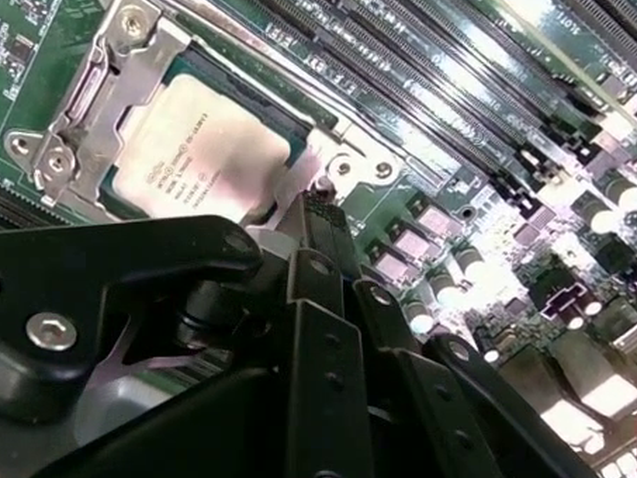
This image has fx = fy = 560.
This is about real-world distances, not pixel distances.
**Question:** Distance between point (594, 402) and point (546, 276) please
**Answer:** 4.4 cm

**Question:** how far is point (612, 123) from point (106, 218) in real life
**Answer:** 14.5 cm

**Question:** How far does the camera sit from point (546, 276)?
**Answer:** 19.4 cm

